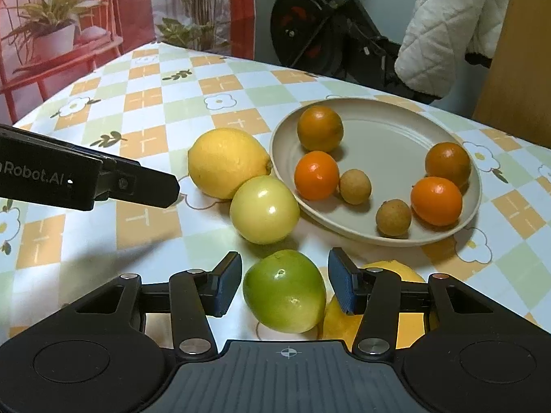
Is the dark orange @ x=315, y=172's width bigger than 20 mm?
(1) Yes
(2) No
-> 1
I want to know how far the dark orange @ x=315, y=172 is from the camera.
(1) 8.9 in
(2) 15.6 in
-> 1
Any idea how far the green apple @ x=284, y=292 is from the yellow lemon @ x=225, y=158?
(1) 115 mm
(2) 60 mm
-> 1
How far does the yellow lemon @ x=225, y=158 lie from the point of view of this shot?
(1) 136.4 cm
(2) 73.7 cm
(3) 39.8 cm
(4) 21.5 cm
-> 4
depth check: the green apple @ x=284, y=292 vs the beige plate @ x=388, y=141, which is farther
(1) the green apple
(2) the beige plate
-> 2
